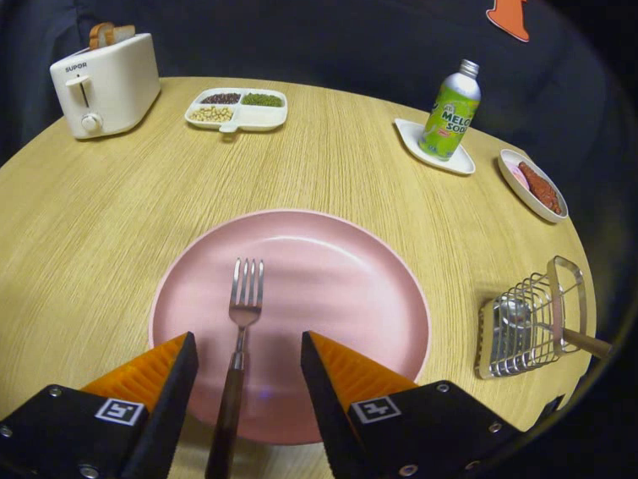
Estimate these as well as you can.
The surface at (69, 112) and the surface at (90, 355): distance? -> Going straight from the surface at (69, 112) to the surface at (90, 355) covers 37.0 cm.
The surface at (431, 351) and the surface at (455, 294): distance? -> Going straight from the surface at (431, 351) to the surface at (455, 294) covers 7.3 cm.
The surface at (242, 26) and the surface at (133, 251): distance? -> Going straight from the surface at (242, 26) to the surface at (133, 251) covers 65.1 cm.
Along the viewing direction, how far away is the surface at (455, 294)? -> The distance from the camera to the surface at (455, 294) is 25.5 cm.
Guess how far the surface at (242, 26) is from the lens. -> The surface at (242, 26) lies at roughly 45.6 cm from the camera.
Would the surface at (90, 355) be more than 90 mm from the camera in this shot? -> yes
